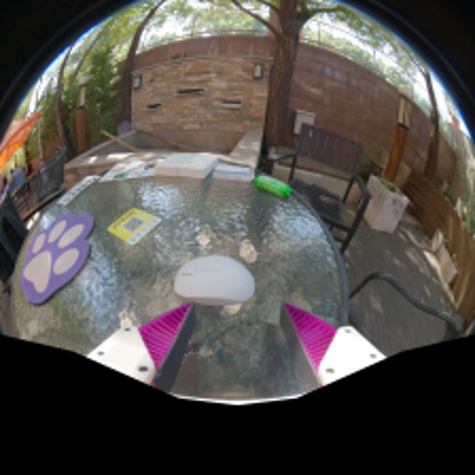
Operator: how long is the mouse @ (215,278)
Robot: It's 93 mm long.
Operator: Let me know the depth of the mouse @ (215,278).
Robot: About 204 mm.
